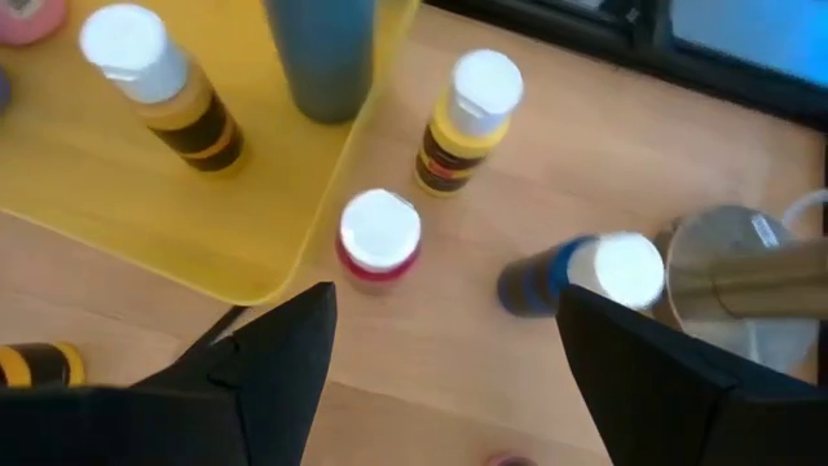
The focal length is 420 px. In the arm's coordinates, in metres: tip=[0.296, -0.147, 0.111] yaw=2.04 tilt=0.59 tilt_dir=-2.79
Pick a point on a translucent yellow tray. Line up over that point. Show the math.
Translucent yellow tray: at (154, 221)
Going straight down, the gripper lands at: (411, 315)
Gap right in the picture ≈ -0.142 m
Gap up in the picture ≈ 0.047 m
Picture right, in the arm's axes = (cos(yaw), sin(yaw)) = (cos(2.04), sin(2.04)) = (-0.452, 0.892)
Picture up, in the arm's axes = (-sin(yaw), cos(yaw)) = (-0.892, -0.452)
Move = gap right · picture right + gap up · picture up = -0.142 · (-0.452, 0.892) + 0.047 · (-0.892, -0.452) = (0.022, -0.148) m
Target = tip + move = (0.296, -0.147) + (0.022, -0.148) = (0.318, -0.295) m
Length of the move = √(0.022² + (-0.148)²) = 0.150 m
Lined up before the move (within 0.02 m)? 0.150 ≥ 0.02, so no
